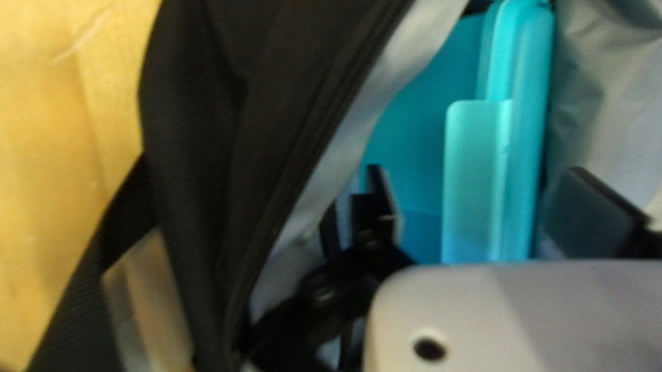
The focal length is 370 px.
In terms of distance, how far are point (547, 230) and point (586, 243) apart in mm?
23

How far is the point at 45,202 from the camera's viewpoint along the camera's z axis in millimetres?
102

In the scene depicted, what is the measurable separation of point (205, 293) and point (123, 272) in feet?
0.101

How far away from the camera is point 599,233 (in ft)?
0.421

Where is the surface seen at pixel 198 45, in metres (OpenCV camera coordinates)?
(-0.044, -0.047, 0.120)

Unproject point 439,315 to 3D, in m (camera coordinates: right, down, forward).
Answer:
(0.021, 0.024, 0.069)

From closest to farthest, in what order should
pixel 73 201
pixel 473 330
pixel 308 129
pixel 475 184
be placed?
pixel 473 330 → pixel 308 129 → pixel 73 201 → pixel 475 184

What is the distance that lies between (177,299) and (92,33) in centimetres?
9.5

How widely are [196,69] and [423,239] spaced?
0.131 meters

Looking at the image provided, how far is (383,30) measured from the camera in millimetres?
78

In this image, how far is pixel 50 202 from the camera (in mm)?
103

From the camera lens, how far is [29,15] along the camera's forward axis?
0.096 m

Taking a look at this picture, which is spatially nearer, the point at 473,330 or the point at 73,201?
the point at 473,330

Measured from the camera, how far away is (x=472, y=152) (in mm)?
160

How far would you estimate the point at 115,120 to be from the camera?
116 millimetres

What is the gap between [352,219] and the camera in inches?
4.94

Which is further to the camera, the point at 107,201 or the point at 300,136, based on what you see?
the point at 107,201

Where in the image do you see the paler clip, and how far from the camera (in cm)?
[473,172], 16.2 cm
